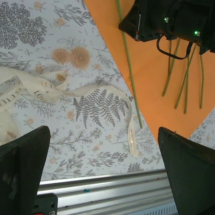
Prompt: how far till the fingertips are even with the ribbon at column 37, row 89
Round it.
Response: 5 inches

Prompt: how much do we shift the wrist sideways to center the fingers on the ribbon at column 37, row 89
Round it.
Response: Left 4 inches

